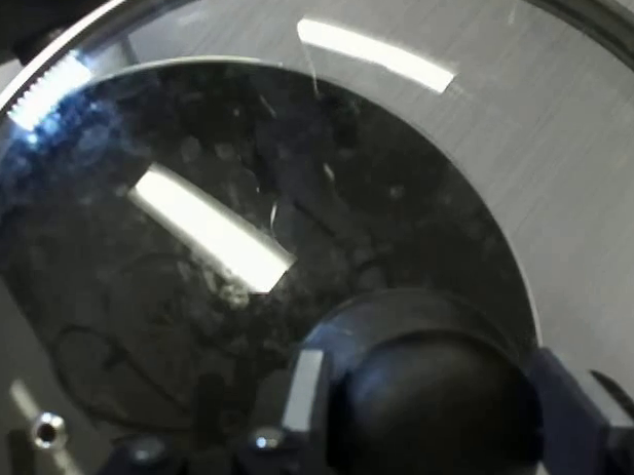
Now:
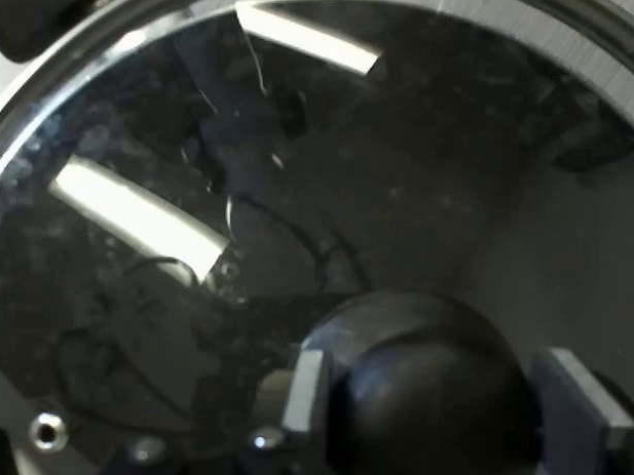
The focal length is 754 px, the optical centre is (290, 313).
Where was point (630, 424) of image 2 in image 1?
on the gripper
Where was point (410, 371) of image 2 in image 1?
moved
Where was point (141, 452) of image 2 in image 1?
on the gripper
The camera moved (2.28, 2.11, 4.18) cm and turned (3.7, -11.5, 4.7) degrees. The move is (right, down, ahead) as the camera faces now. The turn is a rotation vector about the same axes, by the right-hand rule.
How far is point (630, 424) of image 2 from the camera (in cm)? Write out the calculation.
Same point in image 1: it moves with the camera, so can't triangulate
Estimated depth ~ 12.9 cm
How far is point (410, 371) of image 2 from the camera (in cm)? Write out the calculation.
Same point in image 1: it moved, so can't triangulate
Estimated depth ~ 15.4 cm
